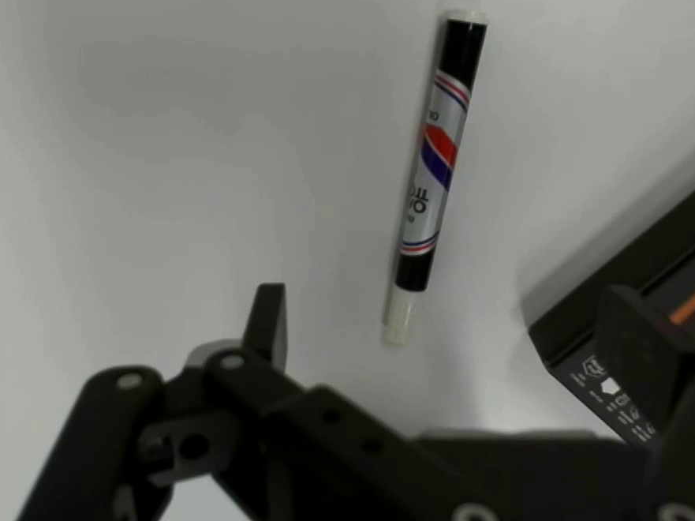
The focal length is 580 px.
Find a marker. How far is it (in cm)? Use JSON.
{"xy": [465, 22], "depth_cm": 21.7}
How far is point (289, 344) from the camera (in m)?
0.29
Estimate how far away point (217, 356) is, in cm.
11.6
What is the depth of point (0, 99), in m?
0.25
